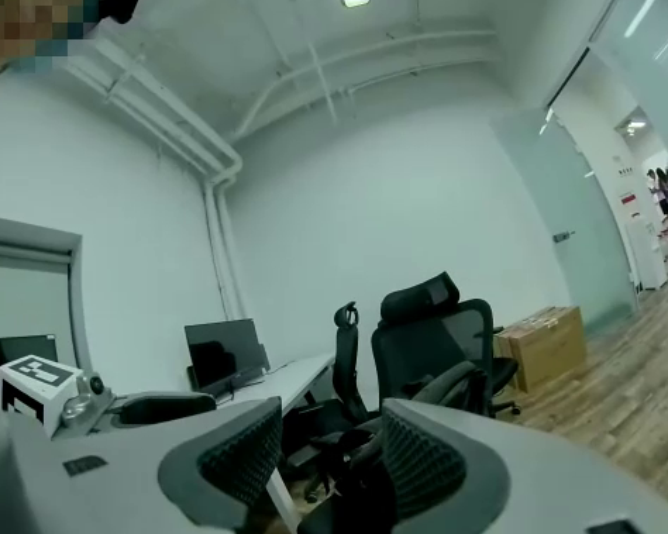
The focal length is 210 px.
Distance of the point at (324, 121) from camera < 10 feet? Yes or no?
Yes

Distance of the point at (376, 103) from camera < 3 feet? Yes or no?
No

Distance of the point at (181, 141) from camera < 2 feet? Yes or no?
No

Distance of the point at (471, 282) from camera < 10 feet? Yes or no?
Yes

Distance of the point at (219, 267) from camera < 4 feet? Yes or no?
No

